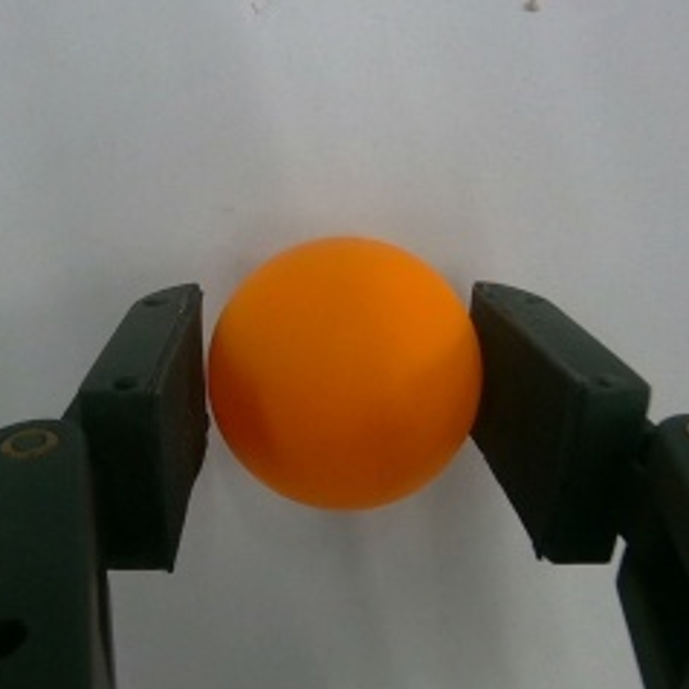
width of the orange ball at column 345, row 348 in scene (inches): 1.4
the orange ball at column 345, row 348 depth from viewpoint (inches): 3.1
